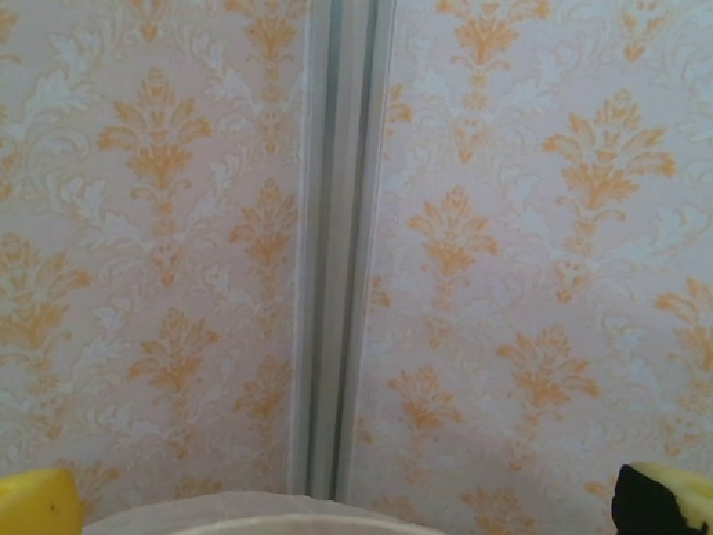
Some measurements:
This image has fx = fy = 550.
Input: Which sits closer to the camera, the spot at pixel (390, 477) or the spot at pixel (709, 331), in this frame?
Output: the spot at pixel (709, 331)
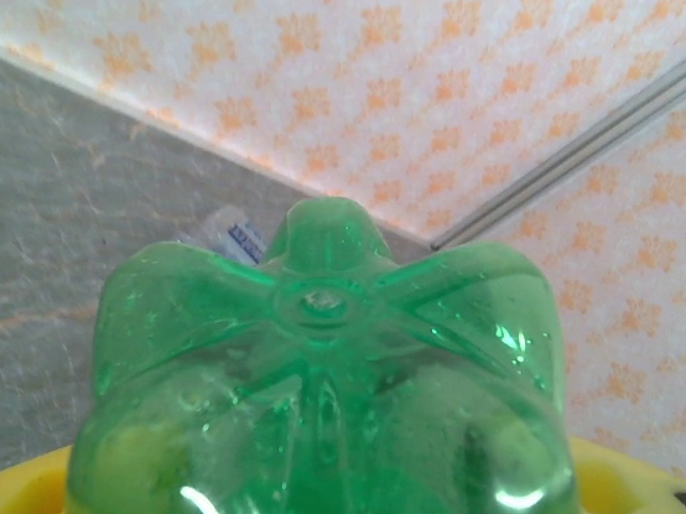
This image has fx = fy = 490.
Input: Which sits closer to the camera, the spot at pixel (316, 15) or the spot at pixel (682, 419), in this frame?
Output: the spot at pixel (316, 15)
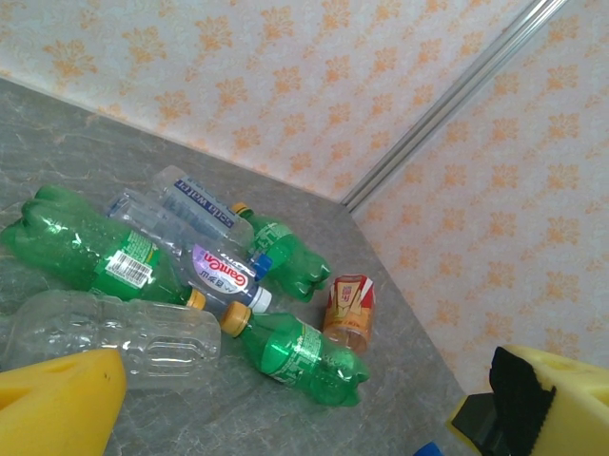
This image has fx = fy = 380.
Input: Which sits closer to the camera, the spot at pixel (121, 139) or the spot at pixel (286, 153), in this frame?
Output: the spot at pixel (121, 139)
